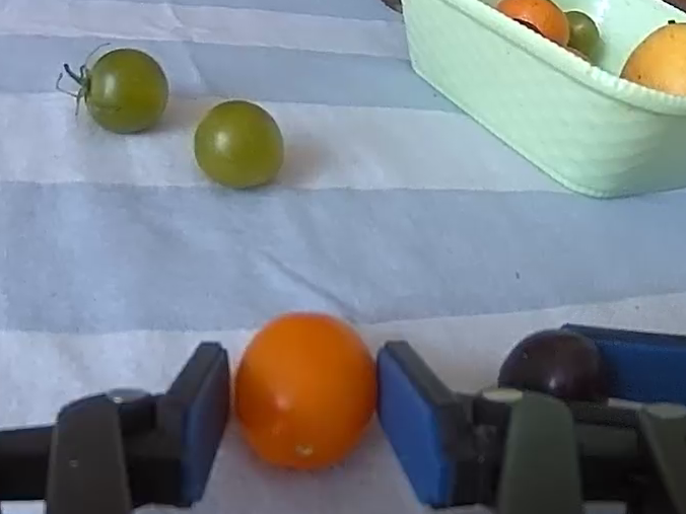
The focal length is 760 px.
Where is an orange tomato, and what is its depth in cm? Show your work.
Position in the image: (307, 382)
Endpoints: (305, 312), (305, 468)
Size in pixels = 468 - 312 = 156 px
Real size ≈ 3.2 cm
Distance = focal length · real size / size in pixels = 760 · 3.2 / 156 = 15.6 cm
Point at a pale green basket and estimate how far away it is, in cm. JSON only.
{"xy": [607, 135], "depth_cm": 25.9}
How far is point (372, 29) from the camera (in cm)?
40.5
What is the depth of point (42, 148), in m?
0.236
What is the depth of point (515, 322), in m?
0.210
